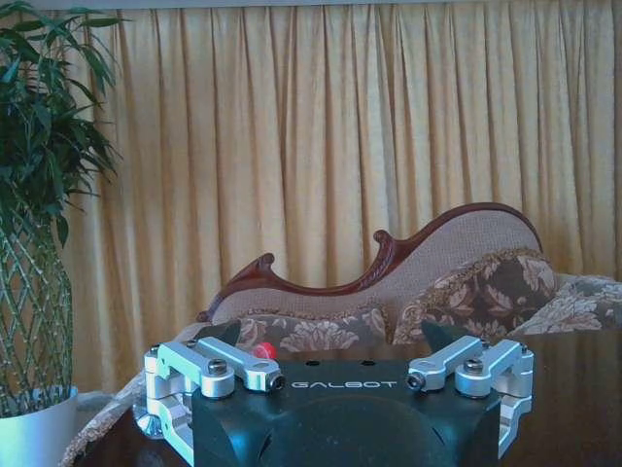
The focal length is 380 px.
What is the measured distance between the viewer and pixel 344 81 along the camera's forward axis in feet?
7.666

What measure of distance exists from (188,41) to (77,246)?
4.556ft

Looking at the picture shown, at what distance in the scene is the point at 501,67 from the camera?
2.425 metres

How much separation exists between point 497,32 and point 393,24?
67.2 cm

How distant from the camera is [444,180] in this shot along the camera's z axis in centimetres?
244.3

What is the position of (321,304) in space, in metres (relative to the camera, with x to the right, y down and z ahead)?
(0.034, 0.298, 1.747)

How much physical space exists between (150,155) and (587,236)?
9.307 ft

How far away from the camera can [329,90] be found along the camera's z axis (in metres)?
2.337

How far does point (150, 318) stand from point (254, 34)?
1815 millimetres

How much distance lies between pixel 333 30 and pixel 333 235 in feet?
4.116

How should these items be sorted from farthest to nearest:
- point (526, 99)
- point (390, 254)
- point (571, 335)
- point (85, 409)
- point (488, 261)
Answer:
point (526, 99), point (85, 409), point (390, 254), point (488, 261), point (571, 335)

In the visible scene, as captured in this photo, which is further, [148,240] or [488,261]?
[148,240]

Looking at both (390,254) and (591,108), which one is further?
(591,108)

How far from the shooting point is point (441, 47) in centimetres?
240.7

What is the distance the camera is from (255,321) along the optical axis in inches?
60.93

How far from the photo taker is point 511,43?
7.965 ft

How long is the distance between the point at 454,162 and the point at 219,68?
1565 millimetres

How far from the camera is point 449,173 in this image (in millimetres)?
2441

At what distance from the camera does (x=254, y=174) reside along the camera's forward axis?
2335mm

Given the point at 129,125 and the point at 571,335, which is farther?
the point at 129,125

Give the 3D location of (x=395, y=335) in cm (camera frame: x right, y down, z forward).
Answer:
(34.1, 40.6, 161.1)

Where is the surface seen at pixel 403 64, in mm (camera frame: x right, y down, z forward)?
(561, -1083, 2382)

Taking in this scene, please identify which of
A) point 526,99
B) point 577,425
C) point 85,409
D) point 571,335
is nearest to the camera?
point 577,425
